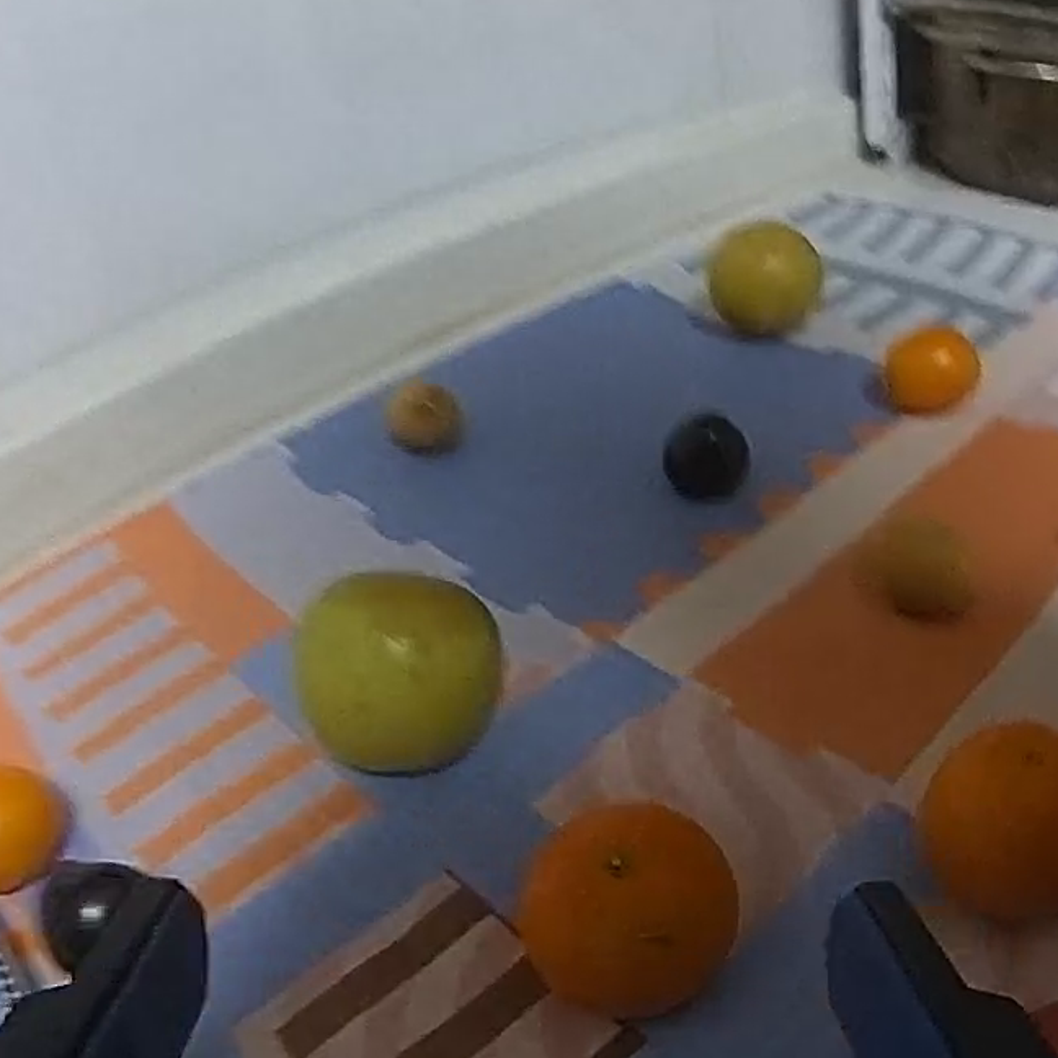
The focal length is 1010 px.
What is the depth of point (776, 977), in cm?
18.5
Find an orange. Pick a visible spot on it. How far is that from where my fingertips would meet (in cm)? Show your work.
Where the fingertips would meet: pixel (513, 893), depth ≈ 13.1 cm
Orange: pixel (631, 910), depth ≈ 17.1 cm
Forward = object depth − fingertip depth = 17.1 − 13.1 = 4.0 cm
Right of the fingertips ≈ 2.1 cm
Down from the fingertips ≈ 1.4 cm
Distance = √(forward² + right² + down²) = √(4.0² + 2.1² + 1.4²) = 4.7 cm
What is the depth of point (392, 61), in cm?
38.5
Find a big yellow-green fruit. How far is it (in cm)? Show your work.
Location: (395, 660)
Opposite edges: (294, 673), (502, 673)
Size in the image = 502 − 294 = 208 px
True size ≈ 4.7 cm
Depth = focal length × true size ÷ size in the image = 1010 × 4.7 ÷ 208 = 22.8 cm
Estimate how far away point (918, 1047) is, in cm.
8.4
